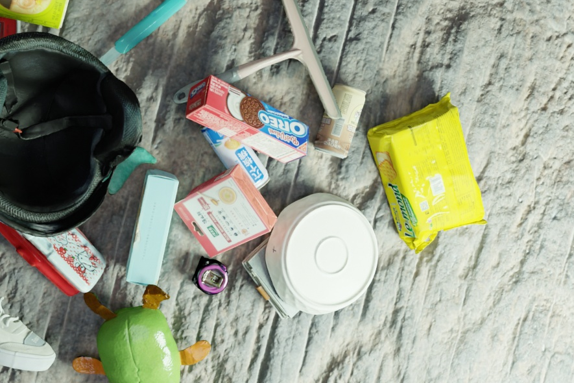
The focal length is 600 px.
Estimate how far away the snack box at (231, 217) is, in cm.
96.4
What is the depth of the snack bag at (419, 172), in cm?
102.8
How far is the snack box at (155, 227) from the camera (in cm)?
94.5
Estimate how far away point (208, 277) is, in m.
0.969
